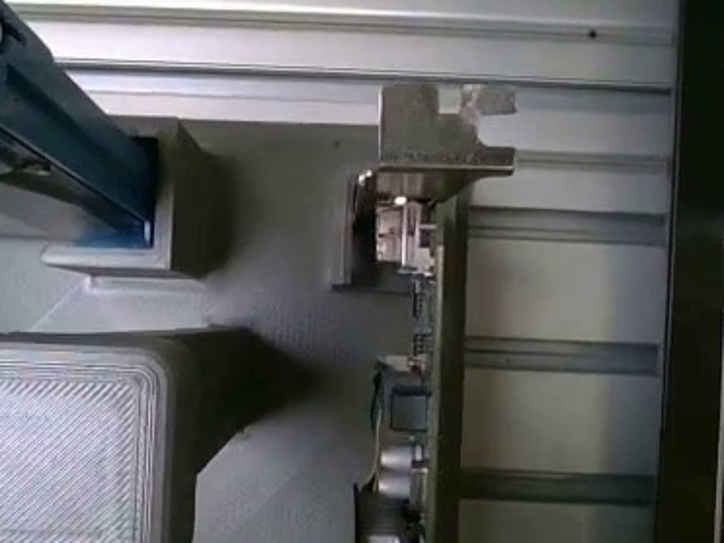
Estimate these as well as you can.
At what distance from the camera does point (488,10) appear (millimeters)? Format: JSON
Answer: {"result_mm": 243}
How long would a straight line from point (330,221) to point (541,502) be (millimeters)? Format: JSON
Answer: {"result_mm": 106}
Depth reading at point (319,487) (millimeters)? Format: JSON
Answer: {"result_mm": 223}
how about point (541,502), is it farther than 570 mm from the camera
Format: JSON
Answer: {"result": false}
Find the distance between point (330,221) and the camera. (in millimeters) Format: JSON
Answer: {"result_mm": 230}
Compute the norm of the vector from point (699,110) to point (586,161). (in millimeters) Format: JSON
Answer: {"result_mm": 34}
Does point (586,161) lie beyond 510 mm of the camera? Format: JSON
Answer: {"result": false}
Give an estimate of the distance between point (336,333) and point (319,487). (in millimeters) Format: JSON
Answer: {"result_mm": 45}
